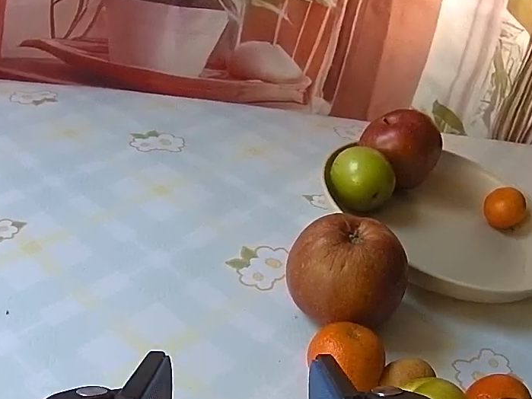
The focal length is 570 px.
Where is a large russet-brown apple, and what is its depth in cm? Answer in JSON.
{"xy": [347, 267], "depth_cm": 28.2}
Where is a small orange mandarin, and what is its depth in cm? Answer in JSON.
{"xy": [355, 346], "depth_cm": 25.9}
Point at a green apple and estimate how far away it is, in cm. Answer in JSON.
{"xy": [360, 174], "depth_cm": 38.8}
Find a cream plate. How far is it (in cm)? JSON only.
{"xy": [461, 256], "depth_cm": 38.6}
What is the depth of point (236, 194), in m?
0.41
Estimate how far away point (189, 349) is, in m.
0.28
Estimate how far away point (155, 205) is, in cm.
37.8
